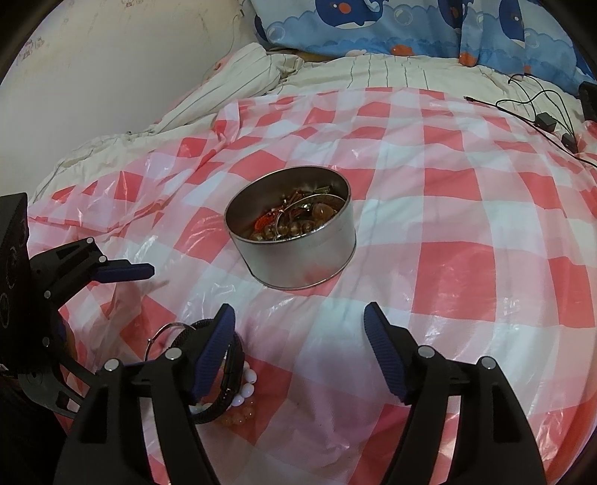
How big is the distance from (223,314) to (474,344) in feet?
0.46

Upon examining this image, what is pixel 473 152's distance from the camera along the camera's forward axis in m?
0.20

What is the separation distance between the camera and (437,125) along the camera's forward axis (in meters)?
0.25

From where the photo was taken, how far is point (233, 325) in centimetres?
11.5

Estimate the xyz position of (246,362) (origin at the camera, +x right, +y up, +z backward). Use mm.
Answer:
(-35, -74, -136)

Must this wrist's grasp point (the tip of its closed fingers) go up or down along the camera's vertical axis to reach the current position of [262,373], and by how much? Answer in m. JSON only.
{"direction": "down", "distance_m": 0.042}

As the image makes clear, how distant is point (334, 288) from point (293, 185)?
11.0 centimetres

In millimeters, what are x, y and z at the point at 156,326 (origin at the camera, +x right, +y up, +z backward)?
(-126, -67, -168)

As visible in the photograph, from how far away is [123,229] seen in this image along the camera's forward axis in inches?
11.56

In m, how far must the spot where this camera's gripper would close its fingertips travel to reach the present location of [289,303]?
0.03

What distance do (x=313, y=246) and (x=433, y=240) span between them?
88 millimetres

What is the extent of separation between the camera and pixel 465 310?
109 millimetres

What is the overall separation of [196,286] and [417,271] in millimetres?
175

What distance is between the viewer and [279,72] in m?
0.64

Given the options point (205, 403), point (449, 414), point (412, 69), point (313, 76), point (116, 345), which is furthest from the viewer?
point (313, 76)

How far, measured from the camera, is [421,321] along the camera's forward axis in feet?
0.39

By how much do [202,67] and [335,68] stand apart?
497mm

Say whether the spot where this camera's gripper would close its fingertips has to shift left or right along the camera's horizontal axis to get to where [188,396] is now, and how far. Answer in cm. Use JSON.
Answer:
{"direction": "left", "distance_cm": 3.9}

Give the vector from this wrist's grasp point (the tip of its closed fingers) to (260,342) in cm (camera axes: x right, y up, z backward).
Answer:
(-2.7, -2.5, -1.6)

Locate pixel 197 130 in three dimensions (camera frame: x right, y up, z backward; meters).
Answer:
(-0.274, 0.326, -0.515)

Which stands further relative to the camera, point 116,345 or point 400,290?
point 116,345

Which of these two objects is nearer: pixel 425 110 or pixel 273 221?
pixel 273 221

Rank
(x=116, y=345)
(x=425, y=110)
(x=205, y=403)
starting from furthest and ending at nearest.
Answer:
(x=425, y=110)
(x=116, y=345)
(x=205, y=403)

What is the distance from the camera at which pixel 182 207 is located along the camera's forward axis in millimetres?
243

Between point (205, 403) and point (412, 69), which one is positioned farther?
point (412, 69)

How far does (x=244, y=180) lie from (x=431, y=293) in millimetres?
223

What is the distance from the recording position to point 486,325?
3.83 inches
